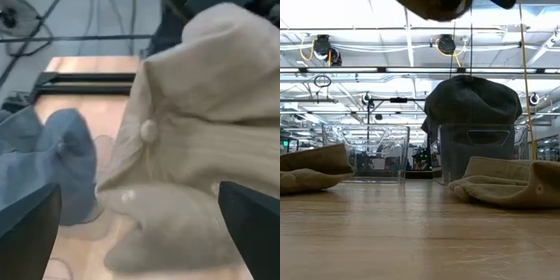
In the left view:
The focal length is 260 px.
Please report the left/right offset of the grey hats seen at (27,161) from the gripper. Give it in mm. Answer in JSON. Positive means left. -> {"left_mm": 134}
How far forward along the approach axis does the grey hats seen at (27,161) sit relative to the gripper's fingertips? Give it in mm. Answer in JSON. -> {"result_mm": 248}
